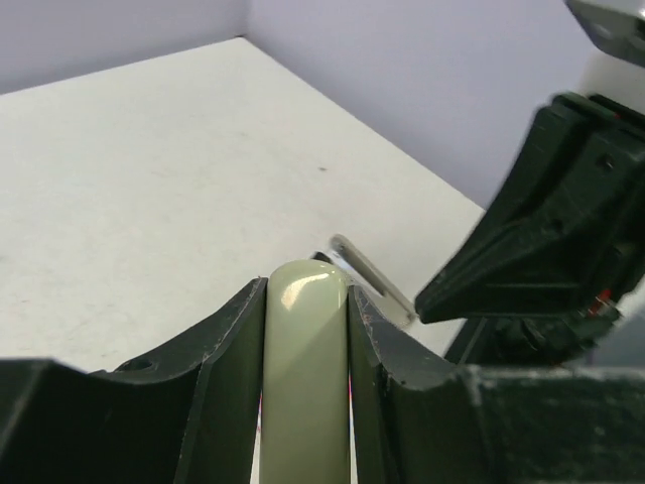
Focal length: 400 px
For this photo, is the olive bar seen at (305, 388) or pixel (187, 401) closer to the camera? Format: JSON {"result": "pixel (187, 401)"}
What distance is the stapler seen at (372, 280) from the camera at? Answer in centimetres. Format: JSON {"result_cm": 50.6}
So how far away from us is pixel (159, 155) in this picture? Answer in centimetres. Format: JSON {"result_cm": 57.3}
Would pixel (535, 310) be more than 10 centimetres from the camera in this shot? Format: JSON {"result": true}
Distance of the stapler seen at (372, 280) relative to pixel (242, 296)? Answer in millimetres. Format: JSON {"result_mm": 392}
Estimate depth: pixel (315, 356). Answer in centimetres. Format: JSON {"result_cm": 12.1}
